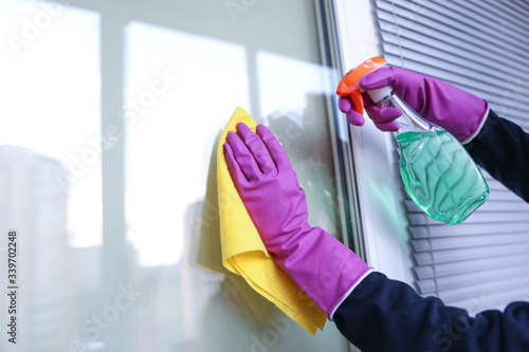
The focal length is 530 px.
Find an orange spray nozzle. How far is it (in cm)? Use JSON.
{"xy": [354, 81], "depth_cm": 77.0}
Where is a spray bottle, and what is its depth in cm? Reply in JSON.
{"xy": [425, 154], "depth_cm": 74.7}
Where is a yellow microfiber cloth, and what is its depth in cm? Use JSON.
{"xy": [253, 247], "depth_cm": 65.9}
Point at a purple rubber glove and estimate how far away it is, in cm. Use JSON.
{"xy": [290, 218], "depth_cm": 69.2}
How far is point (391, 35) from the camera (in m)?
0.954
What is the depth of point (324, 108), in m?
0.884
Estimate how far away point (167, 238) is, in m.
0.705
